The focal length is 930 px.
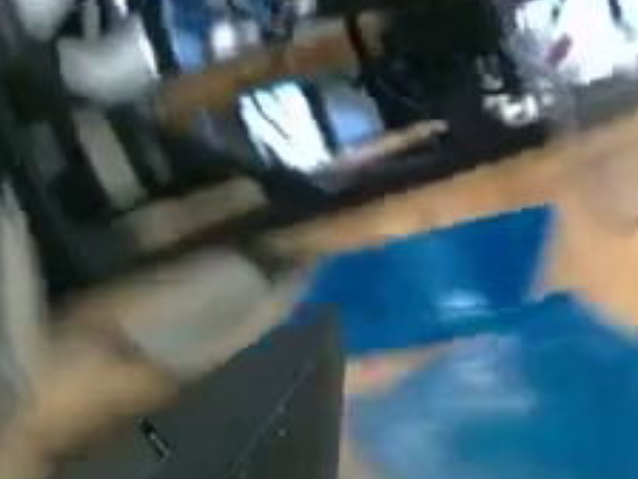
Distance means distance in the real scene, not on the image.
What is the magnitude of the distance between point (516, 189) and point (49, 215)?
39.3cm

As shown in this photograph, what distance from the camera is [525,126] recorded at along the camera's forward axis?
28.77 inches

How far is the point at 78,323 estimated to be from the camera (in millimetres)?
763

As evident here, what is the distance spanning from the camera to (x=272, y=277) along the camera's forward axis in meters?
0.69

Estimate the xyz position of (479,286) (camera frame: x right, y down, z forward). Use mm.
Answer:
(96, 27, 541)

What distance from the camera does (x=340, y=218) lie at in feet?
2.42

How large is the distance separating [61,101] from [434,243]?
349 mm

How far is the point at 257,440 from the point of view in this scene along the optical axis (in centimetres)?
7.4

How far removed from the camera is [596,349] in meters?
0.43

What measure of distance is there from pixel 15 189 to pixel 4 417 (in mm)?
217

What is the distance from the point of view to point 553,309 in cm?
48.5

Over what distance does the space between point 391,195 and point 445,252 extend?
14.7 cm

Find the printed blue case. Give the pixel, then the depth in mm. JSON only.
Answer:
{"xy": [497, 440], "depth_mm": 409}

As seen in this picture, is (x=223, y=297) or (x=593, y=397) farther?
(x=223, y=297)

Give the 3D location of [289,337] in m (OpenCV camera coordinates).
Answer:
(-0.003, 0.010, 0.097)

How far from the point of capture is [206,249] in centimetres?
80.2

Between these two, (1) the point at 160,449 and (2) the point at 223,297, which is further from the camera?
(2) the point at 223,297
